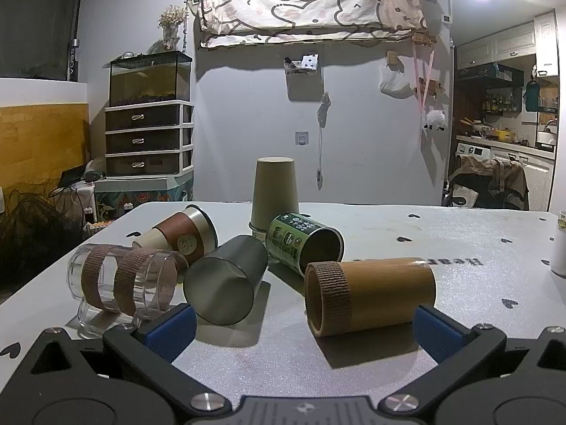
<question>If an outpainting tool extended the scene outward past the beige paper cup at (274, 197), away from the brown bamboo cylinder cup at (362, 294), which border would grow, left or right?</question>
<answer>left</answer>
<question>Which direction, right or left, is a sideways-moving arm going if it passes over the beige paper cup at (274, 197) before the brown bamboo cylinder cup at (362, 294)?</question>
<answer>right</answer>
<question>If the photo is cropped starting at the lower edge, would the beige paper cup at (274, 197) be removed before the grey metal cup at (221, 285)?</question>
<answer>no</answer>
